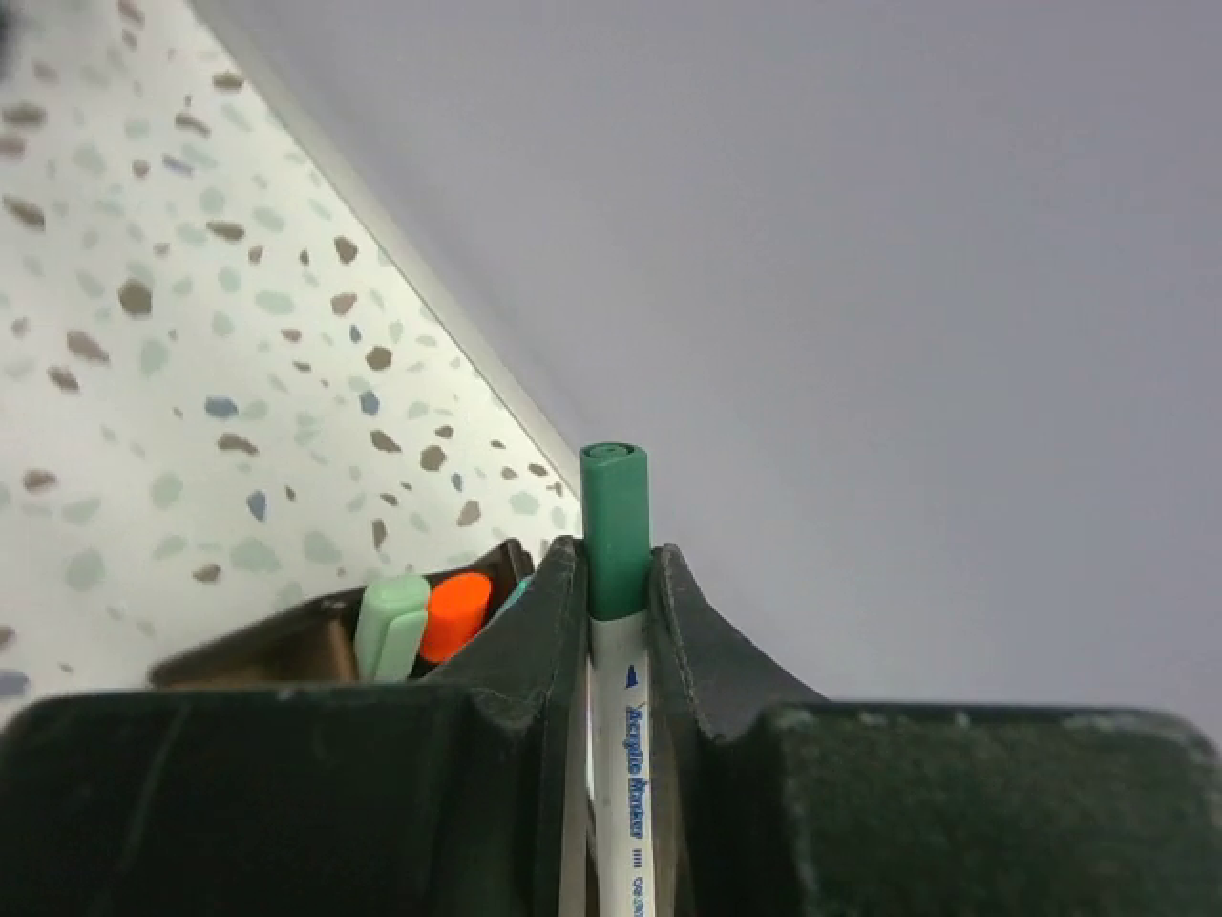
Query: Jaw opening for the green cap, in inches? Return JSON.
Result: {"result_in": 0.4}
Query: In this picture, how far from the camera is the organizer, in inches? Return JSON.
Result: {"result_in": 11.4}
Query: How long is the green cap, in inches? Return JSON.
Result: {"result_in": 1.2}
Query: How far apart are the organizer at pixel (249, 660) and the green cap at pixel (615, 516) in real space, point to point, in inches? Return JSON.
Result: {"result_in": 8.9}
